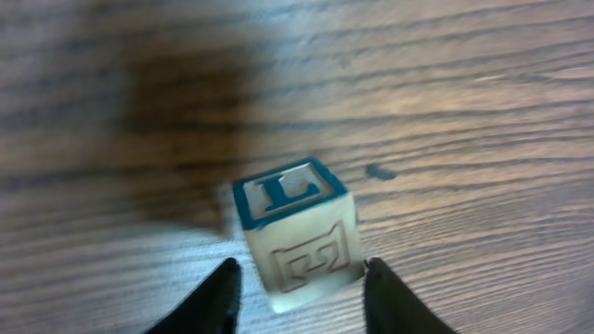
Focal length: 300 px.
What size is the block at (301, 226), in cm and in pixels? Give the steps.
Real size ≈ 4.1 cm
Opposite edges: (283, 166), (323, 295)
Apparent size = √((323 - 283)² + (295 - 166)²) = 135 px
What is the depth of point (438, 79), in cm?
10.7
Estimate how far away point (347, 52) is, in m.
0.10
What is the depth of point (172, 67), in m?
0.08
